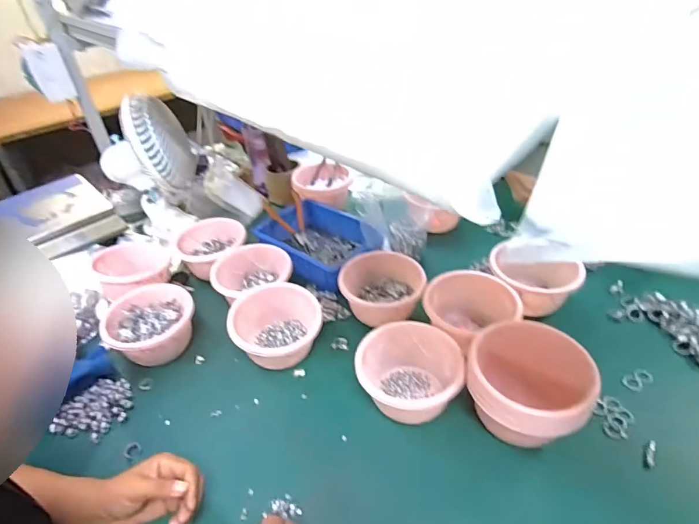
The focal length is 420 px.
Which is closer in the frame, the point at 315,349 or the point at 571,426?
the point at 571,426

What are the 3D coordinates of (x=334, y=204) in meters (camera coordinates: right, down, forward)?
(-0.039, -0.137, 0.990)

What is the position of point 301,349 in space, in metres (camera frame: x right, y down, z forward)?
(-0.080, 0.144, 0.686)

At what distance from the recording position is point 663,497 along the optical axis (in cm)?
54.1

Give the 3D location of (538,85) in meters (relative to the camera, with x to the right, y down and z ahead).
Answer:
(0.364, -0.343, 0.836)

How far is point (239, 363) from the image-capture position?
2.347ft

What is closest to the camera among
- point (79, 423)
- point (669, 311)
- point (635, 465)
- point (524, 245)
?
point (524, 245)

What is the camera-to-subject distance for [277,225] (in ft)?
3.099

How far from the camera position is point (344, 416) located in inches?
24.78

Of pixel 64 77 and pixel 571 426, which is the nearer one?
pixel 571 426

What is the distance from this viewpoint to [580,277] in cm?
73.8

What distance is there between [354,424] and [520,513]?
23.0cm

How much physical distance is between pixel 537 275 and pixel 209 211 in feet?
2.502

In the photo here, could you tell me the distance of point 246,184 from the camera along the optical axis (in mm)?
1142

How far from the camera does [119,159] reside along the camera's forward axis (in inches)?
36.86

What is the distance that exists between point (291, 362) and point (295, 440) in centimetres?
13.2

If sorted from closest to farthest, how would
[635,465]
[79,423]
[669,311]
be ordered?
[635,465]
[79,423]
[669,311]

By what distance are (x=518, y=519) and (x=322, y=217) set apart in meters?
0.701

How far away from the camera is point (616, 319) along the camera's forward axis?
0.763 metres

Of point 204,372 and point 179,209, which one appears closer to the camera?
point 204,372

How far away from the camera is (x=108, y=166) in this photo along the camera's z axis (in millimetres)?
902

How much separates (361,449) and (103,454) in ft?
1.233

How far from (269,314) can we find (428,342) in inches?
11.72
